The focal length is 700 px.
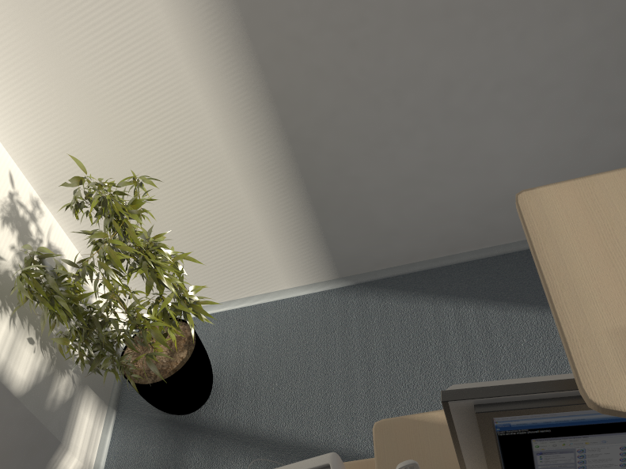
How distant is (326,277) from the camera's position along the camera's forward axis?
10.4 ft

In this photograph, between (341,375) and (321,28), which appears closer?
(321,28)

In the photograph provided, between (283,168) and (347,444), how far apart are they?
42.4 inches

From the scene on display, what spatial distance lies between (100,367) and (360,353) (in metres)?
1.03

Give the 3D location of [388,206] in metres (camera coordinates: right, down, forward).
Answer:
(0.31, -0.12, 2.89)

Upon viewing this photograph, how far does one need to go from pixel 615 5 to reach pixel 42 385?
2.40 m

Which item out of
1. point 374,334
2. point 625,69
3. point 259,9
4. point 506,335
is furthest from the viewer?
point 374,334

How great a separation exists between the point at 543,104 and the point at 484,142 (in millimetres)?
249

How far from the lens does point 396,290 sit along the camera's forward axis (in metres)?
3.07

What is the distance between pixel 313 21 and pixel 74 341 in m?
1.44

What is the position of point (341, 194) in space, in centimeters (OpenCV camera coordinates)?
(11, -16, 285)

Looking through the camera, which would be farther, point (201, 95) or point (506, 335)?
point (506, 335)

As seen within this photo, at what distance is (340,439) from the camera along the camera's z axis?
103 inches

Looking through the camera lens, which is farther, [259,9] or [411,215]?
[411,215]

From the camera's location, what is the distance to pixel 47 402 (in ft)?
8.49

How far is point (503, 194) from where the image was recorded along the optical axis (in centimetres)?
286

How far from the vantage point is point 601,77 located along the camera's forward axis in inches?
98.7

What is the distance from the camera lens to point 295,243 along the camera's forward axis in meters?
3.03

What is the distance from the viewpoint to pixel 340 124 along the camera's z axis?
2626 mm

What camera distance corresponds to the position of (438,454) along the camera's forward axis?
1.49m

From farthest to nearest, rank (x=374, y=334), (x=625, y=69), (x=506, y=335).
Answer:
(x=374, y=334) → (x=506, y=335) → (x=625, y=69)

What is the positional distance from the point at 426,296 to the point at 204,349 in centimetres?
96

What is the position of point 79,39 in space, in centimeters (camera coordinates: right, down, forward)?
(-80, -66, 239)
